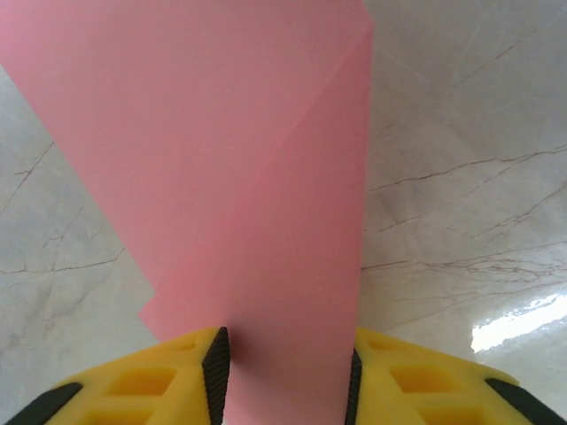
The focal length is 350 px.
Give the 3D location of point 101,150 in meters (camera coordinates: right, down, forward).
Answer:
(-0.064, -0.023, 0.125)

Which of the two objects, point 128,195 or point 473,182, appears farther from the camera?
point 128,195

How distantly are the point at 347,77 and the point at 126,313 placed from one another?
0.366ft

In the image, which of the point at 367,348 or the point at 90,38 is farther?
the point at 90,38

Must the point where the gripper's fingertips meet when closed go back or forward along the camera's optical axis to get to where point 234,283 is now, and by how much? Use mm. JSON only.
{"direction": "forward", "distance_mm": 20}

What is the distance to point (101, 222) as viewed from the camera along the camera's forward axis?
128 mm

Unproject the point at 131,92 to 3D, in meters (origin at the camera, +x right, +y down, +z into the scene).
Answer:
(-0.050, -0.042, 0.118)

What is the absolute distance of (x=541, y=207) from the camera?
90mm

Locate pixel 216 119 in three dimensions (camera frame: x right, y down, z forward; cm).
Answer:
(-2.0, -3.0, 11.1)

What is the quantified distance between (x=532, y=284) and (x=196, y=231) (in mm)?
100

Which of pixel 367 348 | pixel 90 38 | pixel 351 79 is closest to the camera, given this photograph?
pixel 367 348

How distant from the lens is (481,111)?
9.2 centimetres

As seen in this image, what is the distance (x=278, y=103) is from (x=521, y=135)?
67 millimetres

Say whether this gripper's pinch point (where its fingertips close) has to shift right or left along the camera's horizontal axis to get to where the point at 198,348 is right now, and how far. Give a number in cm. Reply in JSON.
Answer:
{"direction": "left", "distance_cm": 1.8}

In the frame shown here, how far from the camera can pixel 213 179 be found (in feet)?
0.371

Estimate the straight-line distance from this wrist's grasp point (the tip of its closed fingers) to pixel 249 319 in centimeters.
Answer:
2.1

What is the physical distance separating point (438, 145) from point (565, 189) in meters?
0.033

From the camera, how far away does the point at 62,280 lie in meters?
0.135

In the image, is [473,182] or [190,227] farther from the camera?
[190,227]

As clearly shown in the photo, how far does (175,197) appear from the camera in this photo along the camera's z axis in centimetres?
11.8

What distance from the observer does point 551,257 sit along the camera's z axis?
0.090 m

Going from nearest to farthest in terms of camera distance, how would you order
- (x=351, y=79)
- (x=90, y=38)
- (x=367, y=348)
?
(x=367, y=348) < (x=351, y=79) < (x=90, y=38)

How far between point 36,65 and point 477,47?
149mm

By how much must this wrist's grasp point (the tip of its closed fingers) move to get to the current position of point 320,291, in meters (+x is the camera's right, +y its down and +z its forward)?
(0.012, -0.011, 0.014)

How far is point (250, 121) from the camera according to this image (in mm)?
108

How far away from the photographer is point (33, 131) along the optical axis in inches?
5.27

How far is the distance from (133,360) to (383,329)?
6.9 cm
